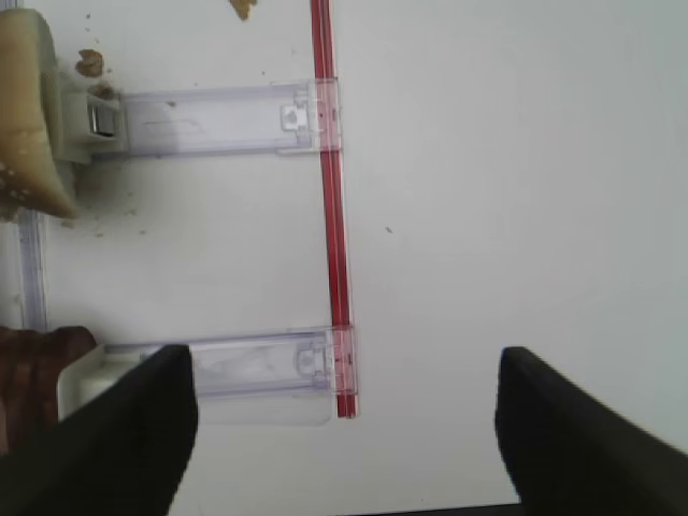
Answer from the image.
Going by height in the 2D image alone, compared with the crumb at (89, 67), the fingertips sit lower.
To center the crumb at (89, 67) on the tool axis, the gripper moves 13 cm to the left and 6 cm up.
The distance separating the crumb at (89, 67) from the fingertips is 24 cm.
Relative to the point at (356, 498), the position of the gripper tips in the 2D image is higher.
